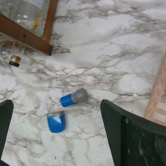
The blue-and-grey cylinder @ (73, 97) sits 21.4 cm from the gripper's fingertips.
Measured at the fingertips, my distance to the blue cap @ (56, 122) is 24.5 cm.
